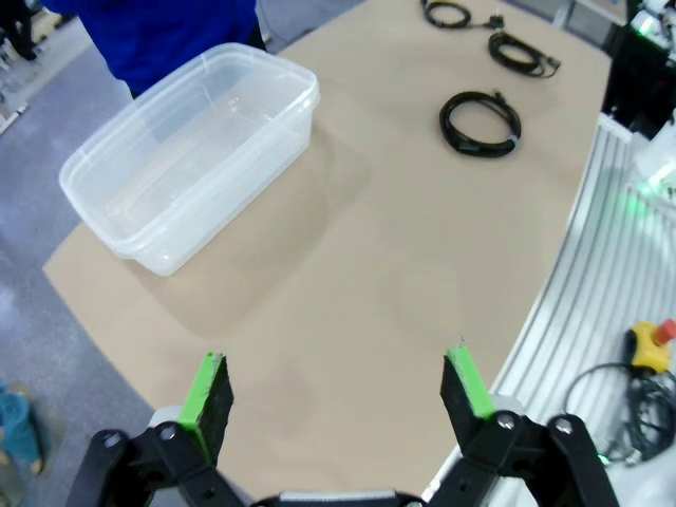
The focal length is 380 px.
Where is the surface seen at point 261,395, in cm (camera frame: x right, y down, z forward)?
(-8.2, 14.7, 39.3)

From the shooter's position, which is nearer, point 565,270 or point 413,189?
point 413,189

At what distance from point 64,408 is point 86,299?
1168 mm

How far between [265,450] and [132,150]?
0.436m

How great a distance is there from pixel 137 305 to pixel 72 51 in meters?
3.309

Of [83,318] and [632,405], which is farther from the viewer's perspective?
[632,405]

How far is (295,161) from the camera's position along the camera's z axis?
0.538m

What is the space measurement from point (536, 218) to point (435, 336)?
236 mm

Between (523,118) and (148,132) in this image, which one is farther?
(523,118)

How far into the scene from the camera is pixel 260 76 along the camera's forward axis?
0.512 meters

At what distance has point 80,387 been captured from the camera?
3.989ft

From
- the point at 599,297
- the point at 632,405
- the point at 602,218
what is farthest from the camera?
the point at 602,218

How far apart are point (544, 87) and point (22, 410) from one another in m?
1.971

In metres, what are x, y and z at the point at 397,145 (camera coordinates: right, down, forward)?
(0.091, -0.172, 0.551)

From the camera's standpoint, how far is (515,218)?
0.492 meters

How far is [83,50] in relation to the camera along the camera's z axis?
2.322m

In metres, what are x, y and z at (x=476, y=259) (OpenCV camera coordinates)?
(0.177, -0.001, 0.464)

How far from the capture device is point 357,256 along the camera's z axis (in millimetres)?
468

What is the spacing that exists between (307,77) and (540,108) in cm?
44.0

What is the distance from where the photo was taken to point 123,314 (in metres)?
0.436

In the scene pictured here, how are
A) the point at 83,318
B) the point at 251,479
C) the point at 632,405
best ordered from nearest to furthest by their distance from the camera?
1. the point at 251,479
2. the point at 83,318
3. the point at 632,405

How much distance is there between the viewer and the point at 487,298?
0.441 metres

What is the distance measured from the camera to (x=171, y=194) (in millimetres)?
505
